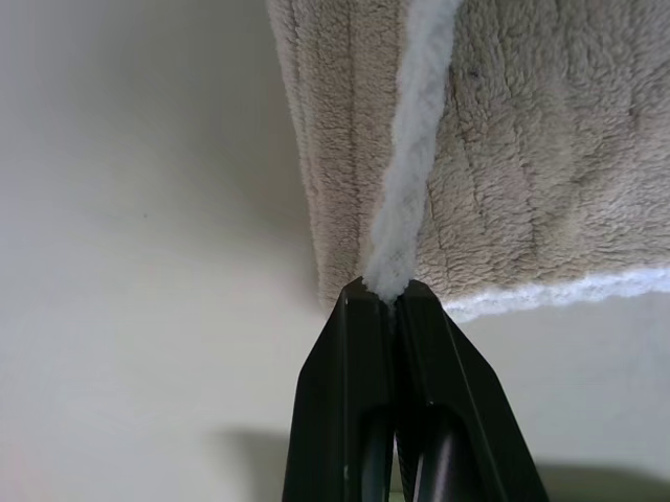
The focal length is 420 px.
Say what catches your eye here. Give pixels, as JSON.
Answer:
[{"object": "white cord", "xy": [403, 210]}]

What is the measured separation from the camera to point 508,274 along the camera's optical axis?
0.099m

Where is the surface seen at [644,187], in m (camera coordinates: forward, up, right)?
(0.089, 0.014, 0.068)

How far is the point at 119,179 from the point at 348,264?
79 millimetres

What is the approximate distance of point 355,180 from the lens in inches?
3.99

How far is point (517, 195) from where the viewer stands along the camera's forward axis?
0.092 metres

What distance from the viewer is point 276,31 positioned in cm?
9.2

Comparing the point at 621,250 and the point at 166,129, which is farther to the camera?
the point at 166,129

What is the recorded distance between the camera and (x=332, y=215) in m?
0.109

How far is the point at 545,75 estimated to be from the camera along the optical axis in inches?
3.23

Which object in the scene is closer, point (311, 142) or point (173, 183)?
point (311, 142)

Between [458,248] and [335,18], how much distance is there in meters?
0.059

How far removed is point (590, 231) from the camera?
0.308ft

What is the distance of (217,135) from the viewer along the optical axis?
0.370 feet

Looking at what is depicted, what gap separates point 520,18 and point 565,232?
47 millimetres

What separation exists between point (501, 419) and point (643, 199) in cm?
6.5

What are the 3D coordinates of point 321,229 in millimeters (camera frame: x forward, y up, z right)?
(113, 6, -4)
